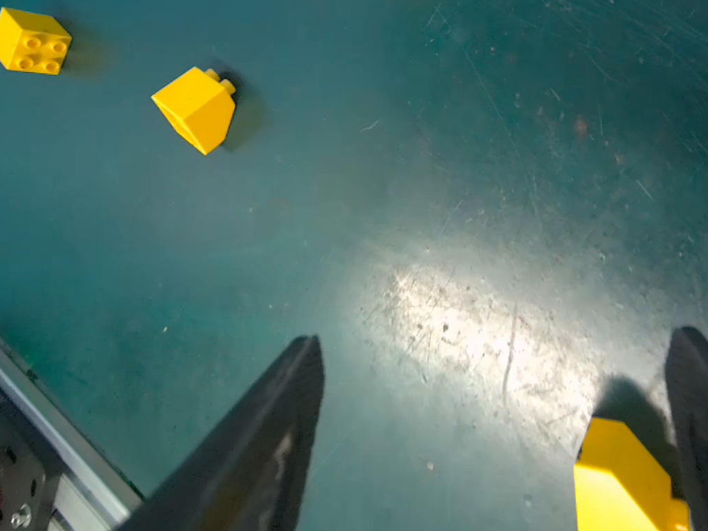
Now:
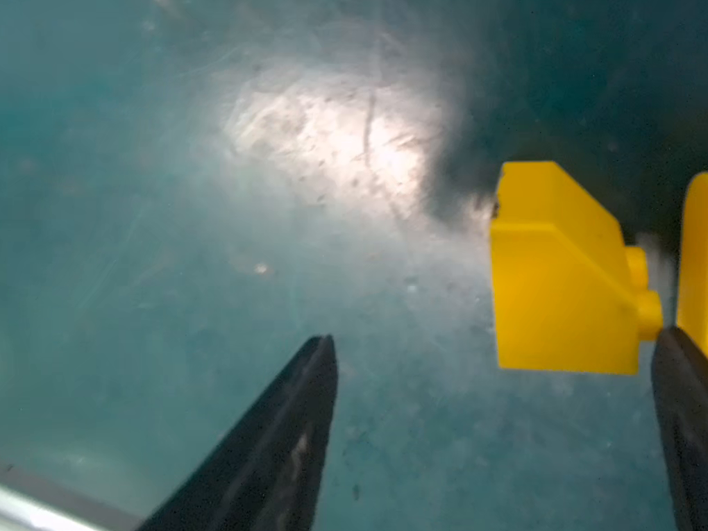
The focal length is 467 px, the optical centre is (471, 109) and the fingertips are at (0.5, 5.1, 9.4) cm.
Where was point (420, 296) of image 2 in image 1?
[533, 512]
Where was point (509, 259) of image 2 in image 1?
[586, 493]
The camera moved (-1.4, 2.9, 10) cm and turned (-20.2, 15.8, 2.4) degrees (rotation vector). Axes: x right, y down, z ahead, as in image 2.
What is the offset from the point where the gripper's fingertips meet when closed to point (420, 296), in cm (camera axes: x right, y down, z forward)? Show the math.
Match in image 1: (533, 512)
Lens distortion: small, but non-square pixels can throw off triangulation
Depth by eye ≈ 13.7 cm
Right of the camera ≈ -1.5 cm
Down from the camera ≈ 5.1 cm
Offset = (right, down, depth) - fingertips = (-1.5, 5.1, 13.7) - (0.5, 5.1, 9.4) = (-2.0, 0.0, 4.3) cm
Between the fingers? no
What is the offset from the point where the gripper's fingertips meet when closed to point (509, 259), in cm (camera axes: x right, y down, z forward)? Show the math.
Match in image 1: (586, 493)
Lens distortion: small
Corrected for the turn = (586, 493) rotated by (20.2, -15.8, -2.4) degrees = (455, 264)
Shift in x = 455 - 509 = -54 px
Pixels from centre = 455 - 471 = -16 px
Depth = (focal length · move right - pixels from centre · move ahead) / shift = (467 · (-1.4) - (-16) · 10) / (-54) = (-653.8 - (-160)) / (-54) = -493.8 / (-54) = 9.1 cm
Right of the camera = (x - centre x) · depth / focal length = (509 - 471) · 9.1 / 467 = 0.7 cm
Down from the camera = (y - centre y) · depth / focal length = (259 - 109) · 9.1 / 467 = 2.9 cm
Offset = (right, down, depth) - fingertips = (0.7, 2.9, 9.1) - (0.5, 5.1, 9.4) = (0.2, -2.2, -0.3) cm
Between the fingers? no
